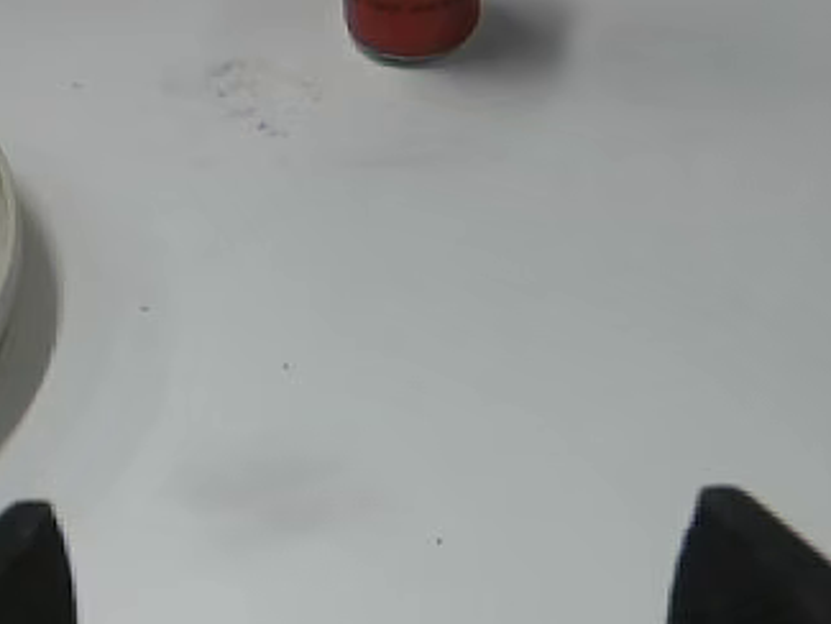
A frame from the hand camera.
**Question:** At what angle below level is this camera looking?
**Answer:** 51 degrees

